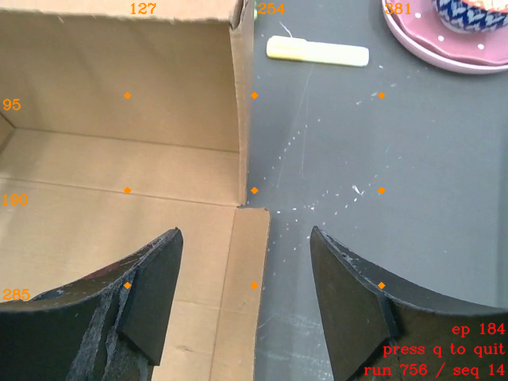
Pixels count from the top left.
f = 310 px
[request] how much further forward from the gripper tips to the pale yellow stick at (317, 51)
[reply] 0.273 metres.
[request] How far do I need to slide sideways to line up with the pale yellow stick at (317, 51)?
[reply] Right by 0.078 metres.
